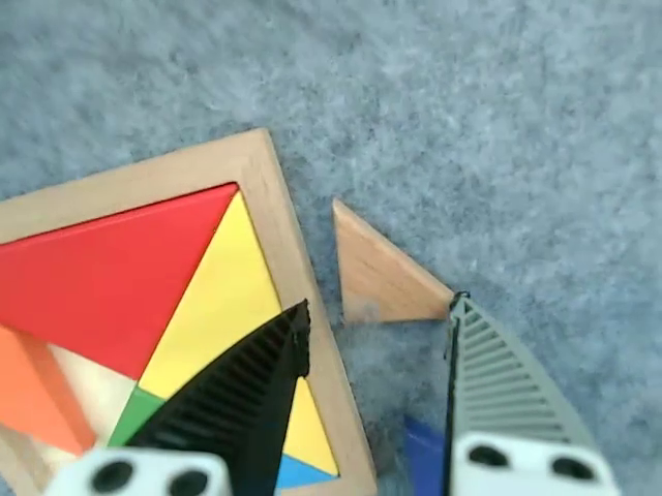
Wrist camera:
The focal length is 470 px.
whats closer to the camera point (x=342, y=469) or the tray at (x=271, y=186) tray at (x=271, y=186)
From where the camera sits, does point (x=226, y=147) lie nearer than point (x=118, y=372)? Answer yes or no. Yes.
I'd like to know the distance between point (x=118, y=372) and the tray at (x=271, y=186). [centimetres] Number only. 7.3
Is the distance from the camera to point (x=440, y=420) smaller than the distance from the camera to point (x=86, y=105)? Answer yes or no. No.
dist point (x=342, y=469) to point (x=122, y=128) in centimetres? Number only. 12.0
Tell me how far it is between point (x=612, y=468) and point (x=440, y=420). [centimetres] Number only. 6.3
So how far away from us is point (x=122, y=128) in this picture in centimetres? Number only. 11.9
